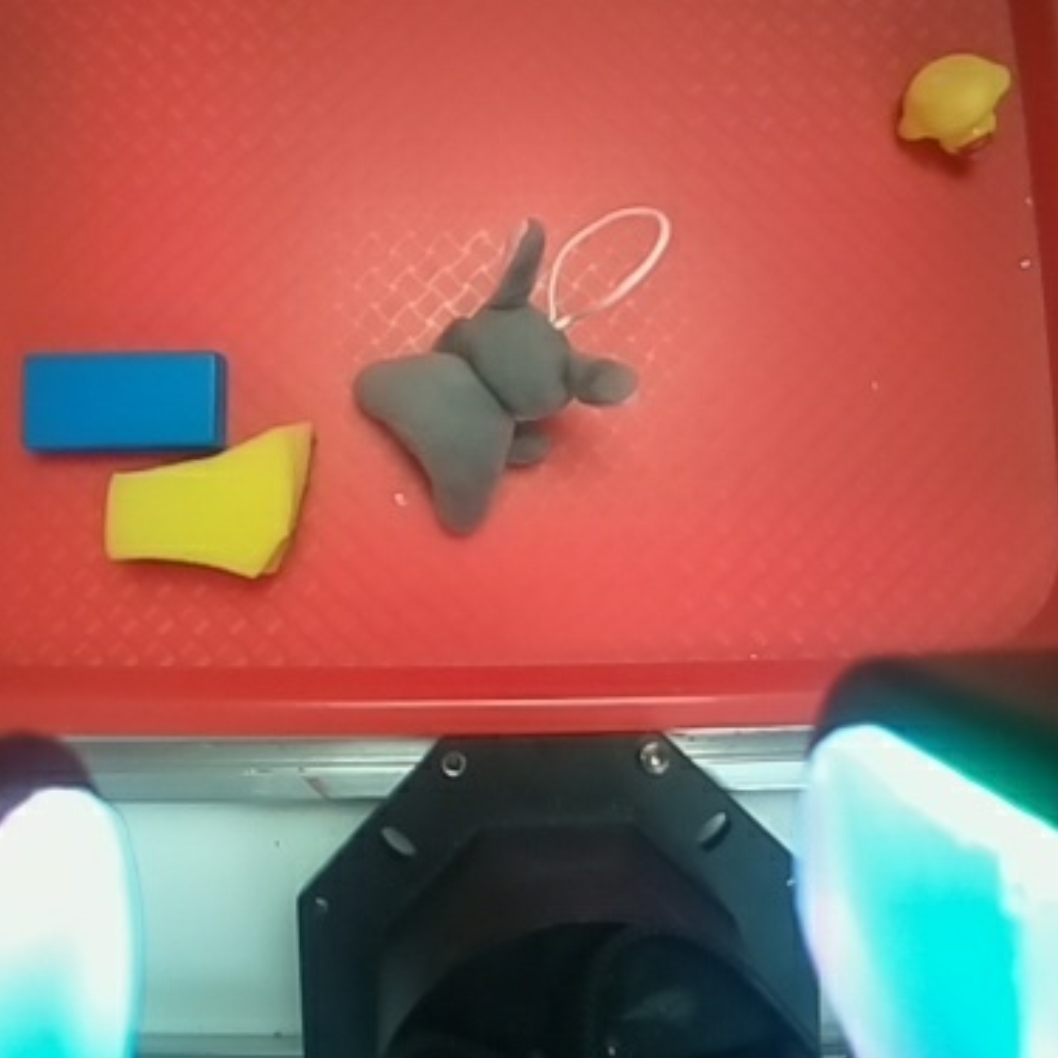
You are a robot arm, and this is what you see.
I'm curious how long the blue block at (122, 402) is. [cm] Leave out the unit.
6.1
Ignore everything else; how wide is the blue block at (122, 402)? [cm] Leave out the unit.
3.0
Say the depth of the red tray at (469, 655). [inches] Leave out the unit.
11.2
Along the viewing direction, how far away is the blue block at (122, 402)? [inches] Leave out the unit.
10.8
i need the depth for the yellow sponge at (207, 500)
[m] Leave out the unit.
0.260
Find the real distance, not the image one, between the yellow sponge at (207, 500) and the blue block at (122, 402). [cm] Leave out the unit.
4.5
